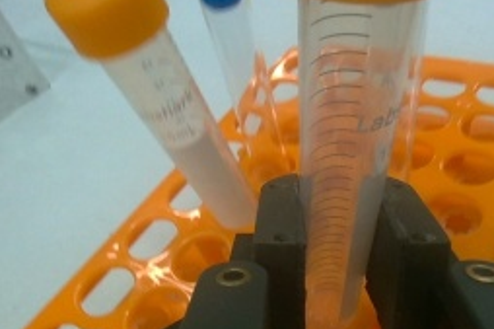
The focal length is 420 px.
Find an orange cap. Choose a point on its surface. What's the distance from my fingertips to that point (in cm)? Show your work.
Where the fingertips would meet: pixel (336, 248), depth ≈ 11.2 cm
Orange cap: pixel (109, 16), depth ≈ 7.7 cm
Ahead = object depth − fingertip depth = 7.7 − 11.2 = -3.5 cm
Right of the fingertips ≈ -4.4 cm
Down from the fingertips ≈ -4.5 cm
Straight-line distance = √(ahead² + right² + down²) = √((-3.5)² + (-4.4)² + (-4.5)²) = 7.2 cm
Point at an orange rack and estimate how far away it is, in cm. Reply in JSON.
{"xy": [483, 102], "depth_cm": 16.5}
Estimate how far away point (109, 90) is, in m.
0.32
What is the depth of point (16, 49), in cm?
30.6
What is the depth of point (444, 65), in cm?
18.3
